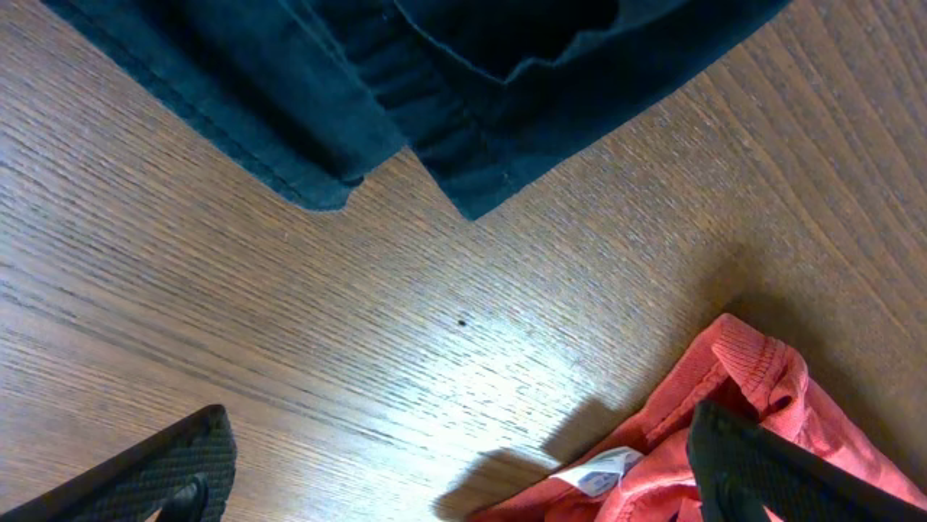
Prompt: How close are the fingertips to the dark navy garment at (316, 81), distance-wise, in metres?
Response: 0.074 m

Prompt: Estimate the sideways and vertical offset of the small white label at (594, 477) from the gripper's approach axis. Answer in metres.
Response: right by 0.057 m, down by 0.102 m

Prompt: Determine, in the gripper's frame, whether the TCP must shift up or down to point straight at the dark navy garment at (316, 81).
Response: up

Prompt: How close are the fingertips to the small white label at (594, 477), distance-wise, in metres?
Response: 0.137 m

